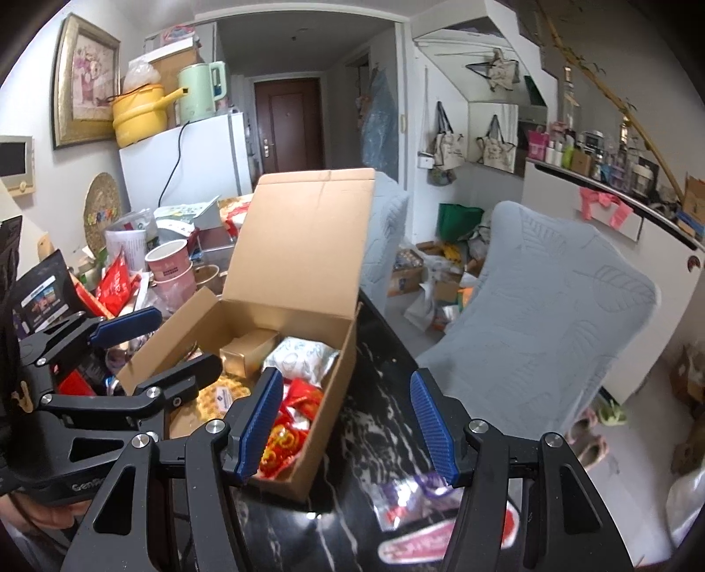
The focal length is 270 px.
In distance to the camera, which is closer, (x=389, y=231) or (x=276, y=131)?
(x=389, y=231)

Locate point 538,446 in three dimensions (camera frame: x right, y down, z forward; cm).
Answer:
(6.3, 4.8, 6.3)

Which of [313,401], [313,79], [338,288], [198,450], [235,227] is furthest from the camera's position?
[313,79]

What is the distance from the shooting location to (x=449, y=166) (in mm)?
1729

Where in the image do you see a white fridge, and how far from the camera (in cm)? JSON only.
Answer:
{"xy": [185, 163], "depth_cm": 76.0}

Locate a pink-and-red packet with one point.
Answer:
(410, 548)

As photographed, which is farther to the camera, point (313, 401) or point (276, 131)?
point (276, 131)

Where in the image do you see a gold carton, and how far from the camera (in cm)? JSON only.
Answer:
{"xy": [249, 352], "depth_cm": 35.2}

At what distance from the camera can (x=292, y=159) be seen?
332.2 cm

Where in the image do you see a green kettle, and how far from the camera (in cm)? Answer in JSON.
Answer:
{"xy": [201, 90], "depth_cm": 64.5}

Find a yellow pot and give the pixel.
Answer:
(139, 115)

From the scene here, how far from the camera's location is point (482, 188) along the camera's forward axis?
1.86 meters

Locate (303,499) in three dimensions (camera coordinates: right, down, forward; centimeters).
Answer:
(-4.8, 21.9, 23.7)

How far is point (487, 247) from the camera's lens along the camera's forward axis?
1.68m

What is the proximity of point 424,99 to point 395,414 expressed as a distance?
197.7 cm

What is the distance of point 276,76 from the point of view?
2.55 m

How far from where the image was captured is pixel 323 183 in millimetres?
429

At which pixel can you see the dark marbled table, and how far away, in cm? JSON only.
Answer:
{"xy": [375, 423], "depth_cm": 32.8}

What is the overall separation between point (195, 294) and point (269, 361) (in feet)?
0.53

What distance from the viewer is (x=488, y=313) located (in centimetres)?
57.4

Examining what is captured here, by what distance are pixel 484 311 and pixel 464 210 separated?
1.59 meters

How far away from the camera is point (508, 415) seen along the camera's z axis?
0.48m

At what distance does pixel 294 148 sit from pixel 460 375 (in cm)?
362.1
